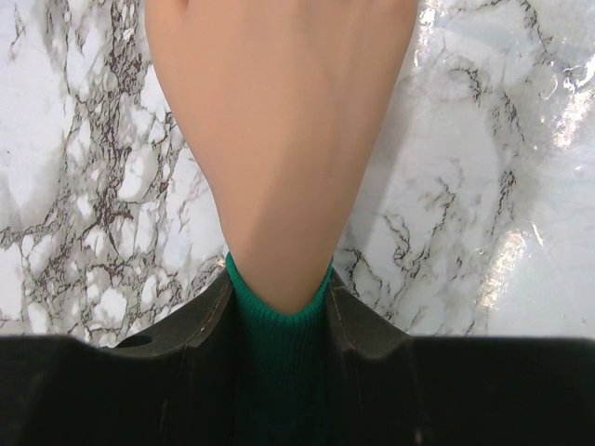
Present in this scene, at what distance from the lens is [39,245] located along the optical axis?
10.07 inches

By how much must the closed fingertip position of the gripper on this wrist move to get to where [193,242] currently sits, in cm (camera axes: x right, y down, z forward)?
(-5.8, -1.0, 7.2)

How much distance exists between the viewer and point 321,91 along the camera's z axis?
0.10 m

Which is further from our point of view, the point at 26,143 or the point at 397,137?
the point at 26,143

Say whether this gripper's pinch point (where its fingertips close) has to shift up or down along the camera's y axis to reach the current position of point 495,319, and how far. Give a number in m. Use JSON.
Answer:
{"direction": "down", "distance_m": 0.027}

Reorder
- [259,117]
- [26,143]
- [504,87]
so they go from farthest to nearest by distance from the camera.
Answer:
[26,143], [504,87], [259,117]

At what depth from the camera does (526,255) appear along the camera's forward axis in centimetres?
17.2

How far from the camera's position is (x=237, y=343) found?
0.388 ft

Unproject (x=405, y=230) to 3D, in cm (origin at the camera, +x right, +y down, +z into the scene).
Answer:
(5.4, 0.2, 18.6)

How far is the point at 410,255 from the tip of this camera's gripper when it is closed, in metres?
0.07

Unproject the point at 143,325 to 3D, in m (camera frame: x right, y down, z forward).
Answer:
(-0.103, 0.065, 0.239)

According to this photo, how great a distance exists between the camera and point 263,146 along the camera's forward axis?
0.11 metres

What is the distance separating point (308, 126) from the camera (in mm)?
106

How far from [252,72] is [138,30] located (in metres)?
0.15

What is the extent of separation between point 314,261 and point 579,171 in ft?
0.44

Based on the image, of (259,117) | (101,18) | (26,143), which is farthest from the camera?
(26,143)

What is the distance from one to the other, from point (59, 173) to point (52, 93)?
52 mm

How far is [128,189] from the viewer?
22.9 cm

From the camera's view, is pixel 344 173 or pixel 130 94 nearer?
pixel 344 173

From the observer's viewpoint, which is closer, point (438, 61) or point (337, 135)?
point (337, 135)

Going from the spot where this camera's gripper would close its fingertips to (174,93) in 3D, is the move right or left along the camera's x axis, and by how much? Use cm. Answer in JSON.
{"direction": "left", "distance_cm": 3.4}

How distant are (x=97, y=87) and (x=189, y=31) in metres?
0.15

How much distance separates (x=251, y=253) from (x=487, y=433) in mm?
90

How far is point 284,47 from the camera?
102 mm

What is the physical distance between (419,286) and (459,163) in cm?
6.4

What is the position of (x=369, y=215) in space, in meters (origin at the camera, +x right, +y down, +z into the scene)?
(0.036, -0.006, 0.190)

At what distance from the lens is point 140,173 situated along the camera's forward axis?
22.5 cm
